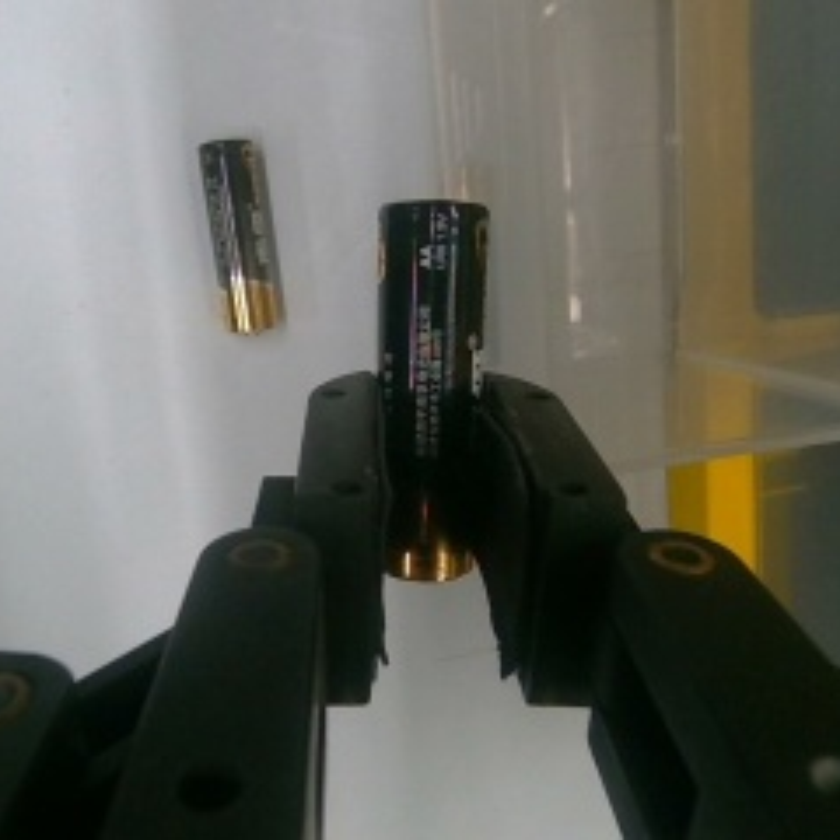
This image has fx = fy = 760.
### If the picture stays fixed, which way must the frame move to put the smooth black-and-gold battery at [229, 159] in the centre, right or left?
left

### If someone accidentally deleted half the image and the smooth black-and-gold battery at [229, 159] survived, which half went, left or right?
right

